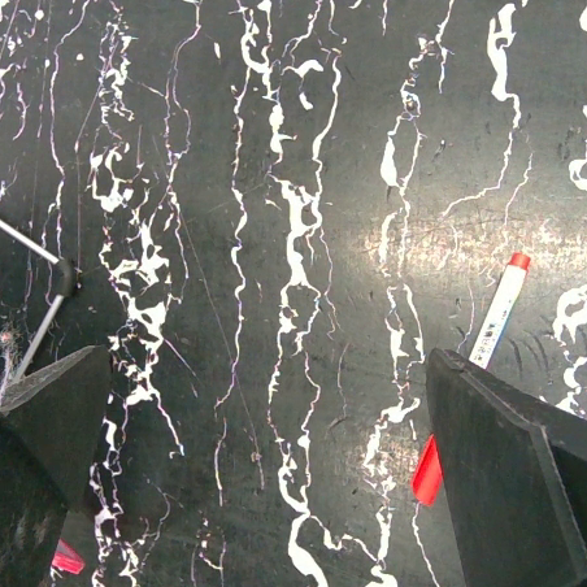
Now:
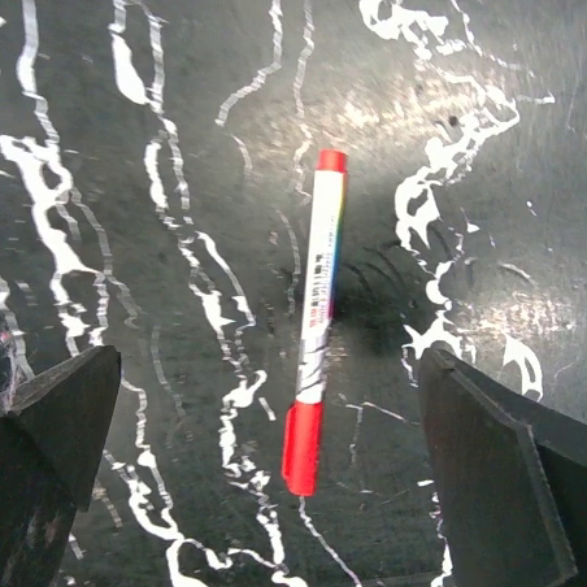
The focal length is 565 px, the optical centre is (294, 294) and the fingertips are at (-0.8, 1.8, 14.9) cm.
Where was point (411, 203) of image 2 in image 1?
[569, 307]
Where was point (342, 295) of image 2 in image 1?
[498, 359]
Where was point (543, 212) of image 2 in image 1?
out of view
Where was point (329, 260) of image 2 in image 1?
[498, 329]
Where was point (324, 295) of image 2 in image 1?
[487, 354]
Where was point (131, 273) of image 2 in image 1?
[344, 299]
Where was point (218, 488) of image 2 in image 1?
[353, 481]
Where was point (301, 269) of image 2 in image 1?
[474, 331]
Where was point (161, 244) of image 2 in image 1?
[374, 285]
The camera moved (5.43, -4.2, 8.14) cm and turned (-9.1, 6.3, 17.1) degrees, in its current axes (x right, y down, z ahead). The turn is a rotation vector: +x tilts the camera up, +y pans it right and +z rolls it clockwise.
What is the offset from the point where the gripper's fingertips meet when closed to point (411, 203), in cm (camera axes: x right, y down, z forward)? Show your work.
Same point in image 1: (569, 307)
Lens distortion: small
With the camera's turn undone = (569, 307) rotated by (9.1, -6.3, -17.1) degrees = (480, 149)
Shift in x = 480 - 411 = 69 px
Pixels from centre = 480 - 294 = 186 px
Depth = (focal length * move right - pixels from centre * move ahead) / shift = (565 * 5.43 - 186 * 8.14) / 69 = (3067.95 - 1514.04) / 69 = 1553.91 / 69 = 22.5 cm
Right of the camera = (x - centre x) * depth / focal length = (411 - 294) * 22.5 / 565 = 4.7 cm
Down from the camera = (y - centre y) * depth / focal length = (203 - 294) * 22.5 / 565 = -3.6 cm
From the fingertips = (right, down, depth) - fingertips = (4.7, -3.6, 22.5) - (-0.8, 1.8, 14.9) = (5.5, -5.4, 7.6) cm
Between the fingers? no
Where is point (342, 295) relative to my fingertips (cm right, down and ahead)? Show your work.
Same point in image 1: (498, 359)
Lens distortion: small
With the camera's turn undone = (498, 359) rotated by (9.1, -6.3, -17.1) degrees = (428, 218)
Shift in x = 428 - 342 = 86 px
Pixels from centre = 428 - 294 = 134 px
Depth = (focal length * move right - pixels from centre * move ahead) / shift = (565 * 5.43 - 134 * 8.14) / 86 = (3067.95 - 1090.76) / 86 = 1977.19 / 86 = 23.0 cm
Right of the camera = (x - centre x) * depth / focal length = (342 - 294) * 23.0 / 565 = 2.0 cm
Down from the camera = (y - centre y) * depth / focal length = (295 - 294) * 23.0 / 565 = 0.0 cm
From the fingertips = (right, down, depth) - fingertips = (2.0, 0.0, 23.0) - (-0.8, 1.8, 14.9) = (2.8, -1.8, 8.1) cm
Between the fingers? no
